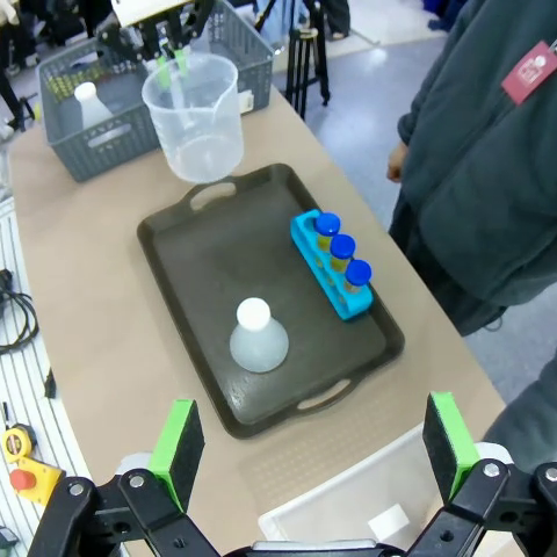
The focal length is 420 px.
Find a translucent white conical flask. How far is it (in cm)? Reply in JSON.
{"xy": [258, 342], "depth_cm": 52.1}
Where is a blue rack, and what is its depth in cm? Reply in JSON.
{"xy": [348, 304], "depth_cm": 58.6}
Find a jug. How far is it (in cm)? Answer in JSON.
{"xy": [192, 99], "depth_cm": 43.1}
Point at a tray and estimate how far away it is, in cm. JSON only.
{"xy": [219, 248], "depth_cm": 67.2}
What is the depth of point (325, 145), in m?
2.000
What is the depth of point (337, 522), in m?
0.518
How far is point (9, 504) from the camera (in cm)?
59.3
